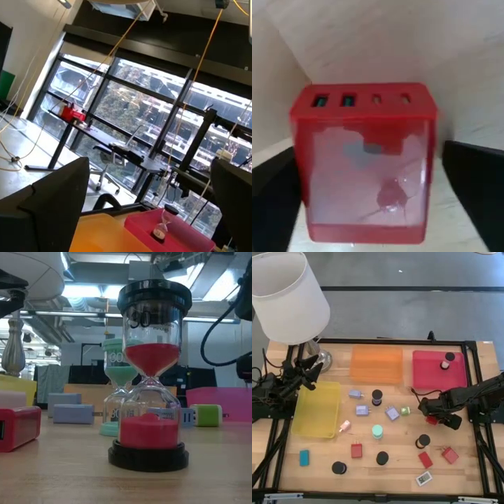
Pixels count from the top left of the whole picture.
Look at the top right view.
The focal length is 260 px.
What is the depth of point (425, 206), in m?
0.087
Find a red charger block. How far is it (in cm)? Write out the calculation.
Position in the image: (363, 162)
Edges: (298, 163), (432, 163)
Size in pixels = 432 - 298 = 134 px
Physical size ≈ 4.3 cm
Distance from the camera = focal length * physical size / size in pixels = 260 * 4.3 / 134 = 8.3 cm
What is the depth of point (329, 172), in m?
0.084
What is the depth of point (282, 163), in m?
0.082
